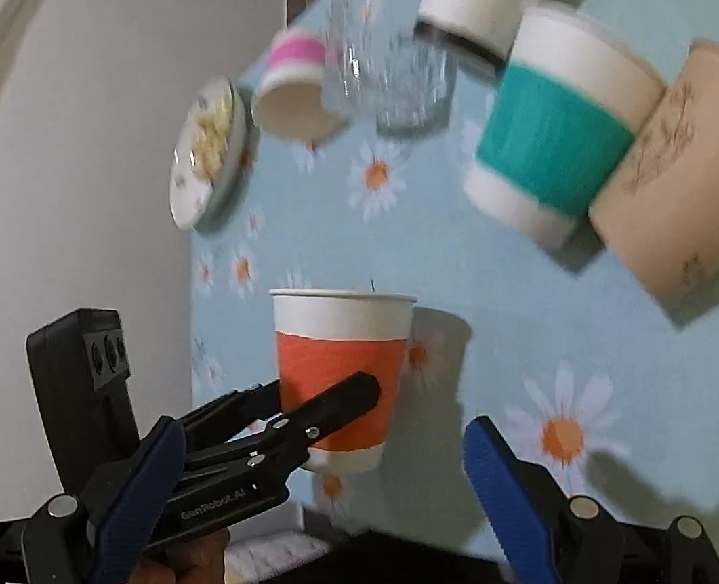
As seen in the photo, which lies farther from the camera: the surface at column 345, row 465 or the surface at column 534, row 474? the surface at column 345, row 465
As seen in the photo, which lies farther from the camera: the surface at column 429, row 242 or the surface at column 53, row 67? the surface at column 53, row 67
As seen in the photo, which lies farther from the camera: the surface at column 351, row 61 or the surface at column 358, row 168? the surface at column 358, row 168
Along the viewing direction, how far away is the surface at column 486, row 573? 0.497 m
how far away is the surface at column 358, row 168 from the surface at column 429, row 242 0.095 m
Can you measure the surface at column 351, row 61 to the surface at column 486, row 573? 0.648 m
